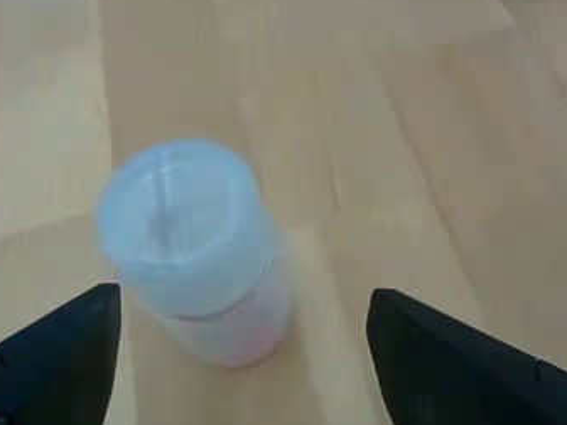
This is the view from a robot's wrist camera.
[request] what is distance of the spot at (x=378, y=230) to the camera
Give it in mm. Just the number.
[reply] 161
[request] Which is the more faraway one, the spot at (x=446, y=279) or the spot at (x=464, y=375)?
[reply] spot at (x=446, y=279)
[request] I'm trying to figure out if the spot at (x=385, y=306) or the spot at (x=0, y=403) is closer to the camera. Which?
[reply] spot at (x=0, y=403)
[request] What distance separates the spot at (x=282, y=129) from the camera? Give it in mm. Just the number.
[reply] 182
